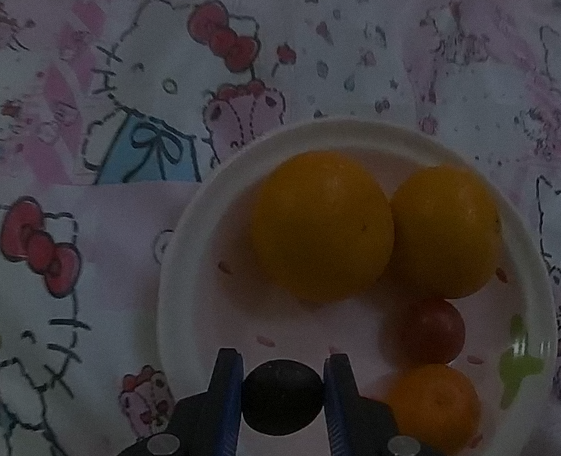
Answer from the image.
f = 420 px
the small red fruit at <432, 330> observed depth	179 mm
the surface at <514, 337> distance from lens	196 mm
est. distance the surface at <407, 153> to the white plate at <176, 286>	135 mm
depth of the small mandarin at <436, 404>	157 mm
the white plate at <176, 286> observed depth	167 mm
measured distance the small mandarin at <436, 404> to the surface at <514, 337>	73 mm
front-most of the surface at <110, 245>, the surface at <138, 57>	The surface at <110, 245>
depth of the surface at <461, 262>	174 mm
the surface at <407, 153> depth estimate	215 mm
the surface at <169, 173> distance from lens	198 mm
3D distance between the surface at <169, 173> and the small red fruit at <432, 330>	143 mm
